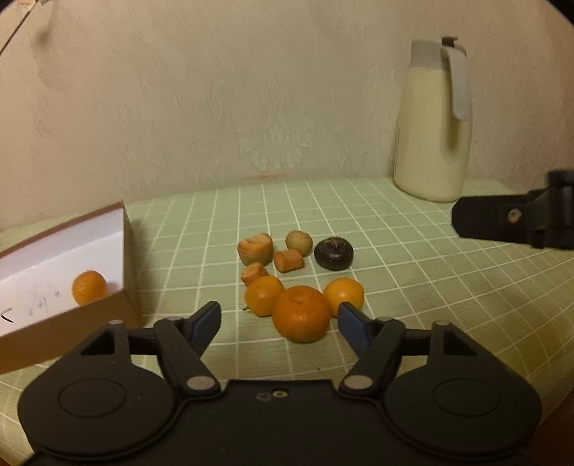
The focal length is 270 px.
Operator: From this vantage point, how far off is point x=271, y=93? I need it in cm.
Robot: 39.9
Operator: what is distance of point x=145, y=145 to the camera
I need it in cm.
Robot: 41.2
Operator: How far away does point x=174, y=116 sit from the point where this was shot? I need it in cm.
Robot: 39.4
